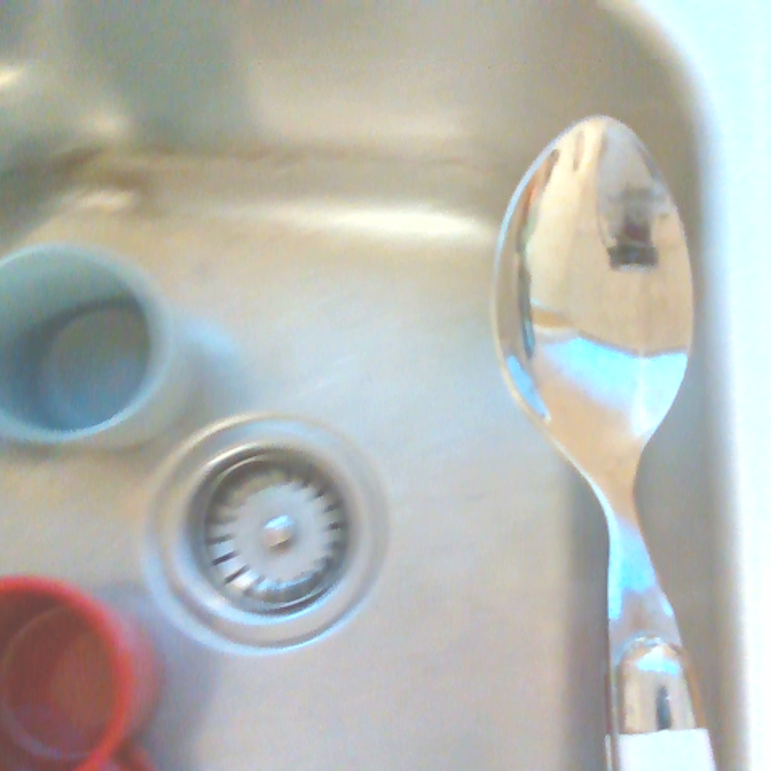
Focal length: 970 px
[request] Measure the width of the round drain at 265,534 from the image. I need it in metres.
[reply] 0.116 m.
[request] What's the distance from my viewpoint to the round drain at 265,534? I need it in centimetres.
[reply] 48.3 cm.
